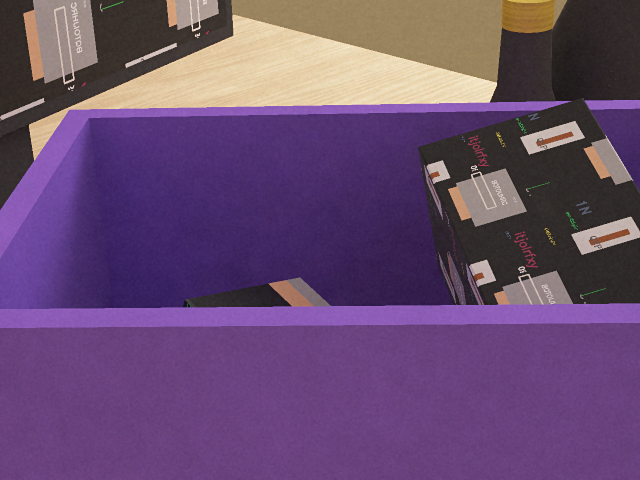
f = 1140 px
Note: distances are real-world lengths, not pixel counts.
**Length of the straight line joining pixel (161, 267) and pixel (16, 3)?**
That's roughly 30.6 centimetres.

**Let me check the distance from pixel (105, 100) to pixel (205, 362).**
I get 90.4 centimetres.

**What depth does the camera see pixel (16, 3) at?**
Around 77.2 centimetres.

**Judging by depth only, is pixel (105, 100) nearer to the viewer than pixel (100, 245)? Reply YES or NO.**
NO

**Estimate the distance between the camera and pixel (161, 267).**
I'd say 55.5 centimetres.

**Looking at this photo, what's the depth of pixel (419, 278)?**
55.3 centimetres from the camera.

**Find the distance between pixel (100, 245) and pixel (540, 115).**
Straight line: 21.9 centimetres.

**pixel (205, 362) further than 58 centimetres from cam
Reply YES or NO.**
NO

